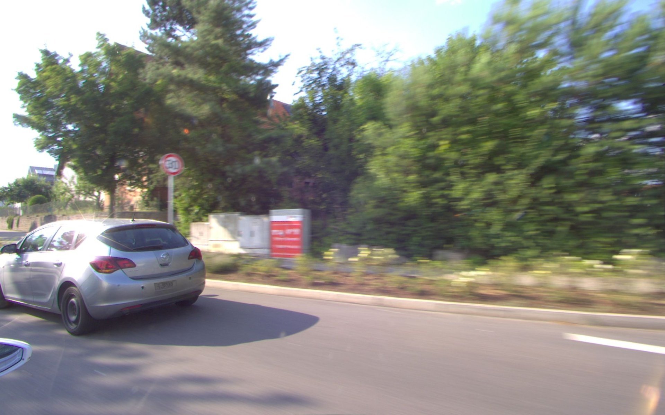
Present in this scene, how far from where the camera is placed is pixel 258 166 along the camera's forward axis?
1158cm

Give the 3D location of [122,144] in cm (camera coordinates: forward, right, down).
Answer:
(1059, -655, -207)

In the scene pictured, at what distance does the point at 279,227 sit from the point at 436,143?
5.45 meters

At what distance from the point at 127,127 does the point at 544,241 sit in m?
11.3

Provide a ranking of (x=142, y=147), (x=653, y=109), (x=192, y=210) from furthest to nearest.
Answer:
(x=192, y=210)
(x=142, y=147)
(x=653, y=109)

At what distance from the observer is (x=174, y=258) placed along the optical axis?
456 centimetres

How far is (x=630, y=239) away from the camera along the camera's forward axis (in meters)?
8.45

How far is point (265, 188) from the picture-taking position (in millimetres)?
12784

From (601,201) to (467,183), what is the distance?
9.35 feet

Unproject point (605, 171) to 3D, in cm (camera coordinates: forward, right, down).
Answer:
(777, 622, -95)

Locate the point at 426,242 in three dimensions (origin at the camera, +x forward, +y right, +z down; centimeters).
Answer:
(908, 249, 73)

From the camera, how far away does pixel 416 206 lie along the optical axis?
8970mm

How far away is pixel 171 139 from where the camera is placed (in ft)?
38.0

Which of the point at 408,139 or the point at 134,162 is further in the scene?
the point at 134,162

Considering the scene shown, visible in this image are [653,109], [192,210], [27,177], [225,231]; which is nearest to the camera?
[653,109]

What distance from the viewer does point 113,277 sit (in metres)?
4.09

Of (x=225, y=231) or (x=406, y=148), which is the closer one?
(x=406, y=148)

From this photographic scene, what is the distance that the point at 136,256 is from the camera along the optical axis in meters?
4.24

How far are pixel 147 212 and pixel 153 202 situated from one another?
1060mm

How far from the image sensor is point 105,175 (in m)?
10.9

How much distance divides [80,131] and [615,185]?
46.3 ft

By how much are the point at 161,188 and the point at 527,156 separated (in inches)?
917

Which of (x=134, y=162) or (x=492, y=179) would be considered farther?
(x=134, y=162)
